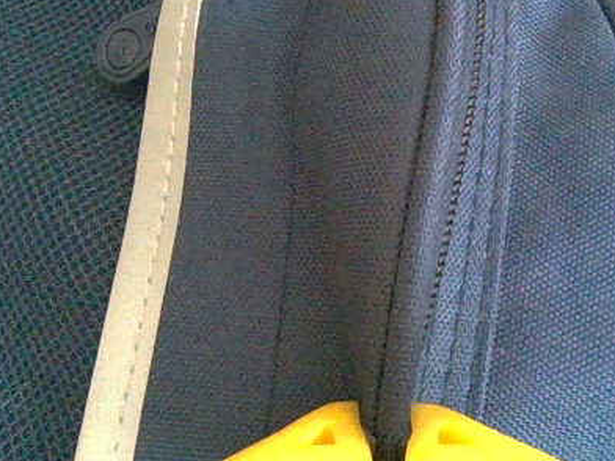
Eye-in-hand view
backpack pixel: (546, 148)
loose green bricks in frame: false
depth reading for pixel (240, 72) (millimetres): 121
